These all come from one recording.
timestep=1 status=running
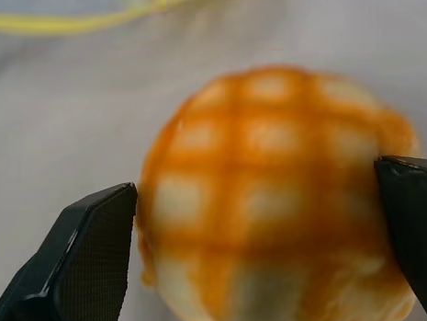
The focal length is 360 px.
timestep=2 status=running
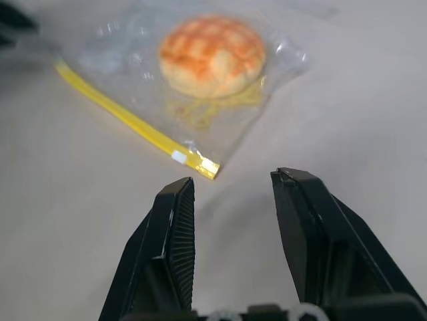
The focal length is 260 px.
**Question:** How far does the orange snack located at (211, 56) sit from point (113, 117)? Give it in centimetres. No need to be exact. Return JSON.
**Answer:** {"result_cm": 10}

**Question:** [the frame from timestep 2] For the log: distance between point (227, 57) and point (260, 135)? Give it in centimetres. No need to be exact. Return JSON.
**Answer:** {"result_cm": 8}

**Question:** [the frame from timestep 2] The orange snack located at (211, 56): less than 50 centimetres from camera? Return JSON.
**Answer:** {"result": true}

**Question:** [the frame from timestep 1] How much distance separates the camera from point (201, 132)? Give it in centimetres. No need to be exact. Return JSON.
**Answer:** {"result_cm": 9}

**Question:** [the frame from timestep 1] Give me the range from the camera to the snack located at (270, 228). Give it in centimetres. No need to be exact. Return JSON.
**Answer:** {"result_cm": 8}

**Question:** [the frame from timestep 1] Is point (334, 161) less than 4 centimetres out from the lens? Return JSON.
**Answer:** {"result": false}

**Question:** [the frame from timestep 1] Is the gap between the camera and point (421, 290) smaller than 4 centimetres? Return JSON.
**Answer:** {"result": false}

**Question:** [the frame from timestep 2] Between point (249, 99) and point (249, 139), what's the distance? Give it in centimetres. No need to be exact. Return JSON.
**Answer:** {"result_cm": 4}

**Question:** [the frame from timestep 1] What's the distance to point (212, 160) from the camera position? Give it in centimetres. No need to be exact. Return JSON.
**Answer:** {"result_cm": 9}

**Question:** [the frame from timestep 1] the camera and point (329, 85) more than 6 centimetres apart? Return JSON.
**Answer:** {"result": true}

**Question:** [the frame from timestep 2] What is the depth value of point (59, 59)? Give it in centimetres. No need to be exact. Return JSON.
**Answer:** {"result_cm": 26}

